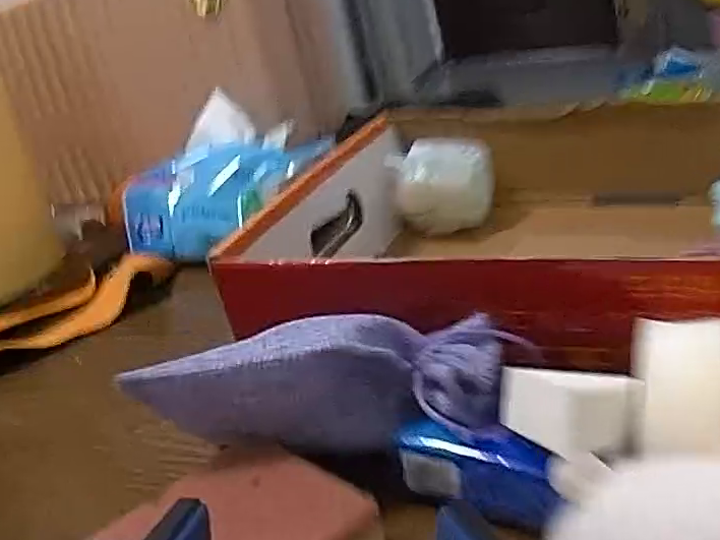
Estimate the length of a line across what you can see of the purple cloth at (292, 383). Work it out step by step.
Actual size: about 13.2 cm
Opposite edges: (119, 385), (499, 382)
Size in the image = sqrt((499 - 119)^2 + (385 - 382)^2) = 380 px
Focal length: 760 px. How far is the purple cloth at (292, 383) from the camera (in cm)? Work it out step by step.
Depth = focal length * actual size / size in the image = 760 * 13.2 / 380 = 26.4 cm
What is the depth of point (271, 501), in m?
0.245
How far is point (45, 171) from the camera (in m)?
0.689
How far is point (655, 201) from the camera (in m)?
0.443
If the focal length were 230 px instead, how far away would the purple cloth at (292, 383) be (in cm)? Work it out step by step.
Depth = focal length * actual size / size in the image = 230 * 13.2 / 380 = 8.0 cm
